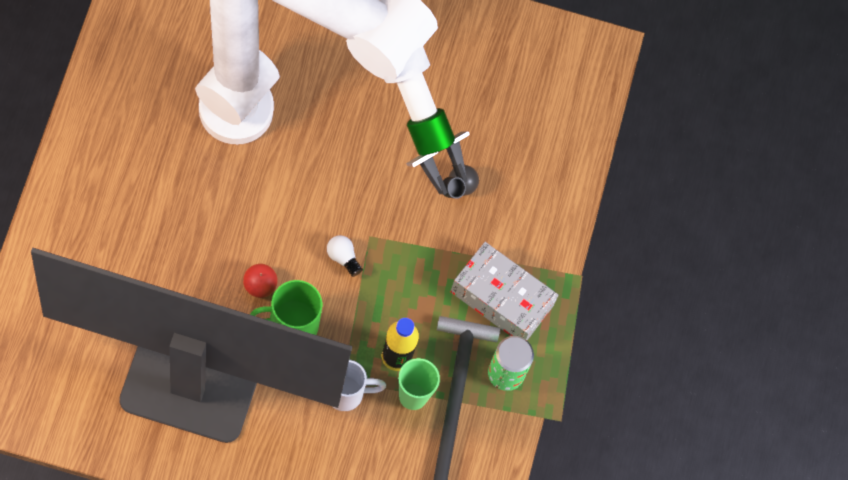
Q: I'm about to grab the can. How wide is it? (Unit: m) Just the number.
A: 0.06
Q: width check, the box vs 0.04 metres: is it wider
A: yes
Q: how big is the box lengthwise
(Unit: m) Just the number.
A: 0.17
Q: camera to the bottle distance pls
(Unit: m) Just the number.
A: 3.91
